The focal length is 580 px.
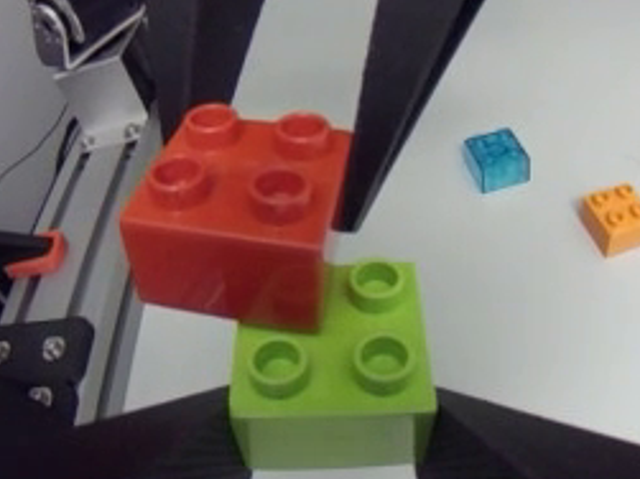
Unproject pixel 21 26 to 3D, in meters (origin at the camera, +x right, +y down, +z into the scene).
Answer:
(-0.657, -0.465, 1.093)

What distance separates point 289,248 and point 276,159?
0.062 feet

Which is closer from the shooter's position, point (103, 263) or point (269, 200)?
point (269, 200)

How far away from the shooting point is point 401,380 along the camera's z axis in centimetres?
8.9

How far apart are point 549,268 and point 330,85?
24.1 cm

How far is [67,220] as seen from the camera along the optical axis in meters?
0.35

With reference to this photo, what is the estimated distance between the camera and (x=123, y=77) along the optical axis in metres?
0.38

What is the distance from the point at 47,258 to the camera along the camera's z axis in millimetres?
320

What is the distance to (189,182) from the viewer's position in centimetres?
8.9

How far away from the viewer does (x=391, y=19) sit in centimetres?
9.3

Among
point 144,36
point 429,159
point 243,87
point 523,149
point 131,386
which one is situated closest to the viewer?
point 131,386

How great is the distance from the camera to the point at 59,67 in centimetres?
37.2

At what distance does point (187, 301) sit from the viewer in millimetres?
99

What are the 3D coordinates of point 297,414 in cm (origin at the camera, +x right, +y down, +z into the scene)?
(-0.4, 2.7, 8.8)

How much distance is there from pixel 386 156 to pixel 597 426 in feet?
0.65

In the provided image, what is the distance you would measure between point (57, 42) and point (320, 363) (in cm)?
35.3

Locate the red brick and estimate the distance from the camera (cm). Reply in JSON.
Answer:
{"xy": [238, 217], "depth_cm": 8.9}

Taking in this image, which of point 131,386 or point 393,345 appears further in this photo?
point 131,386
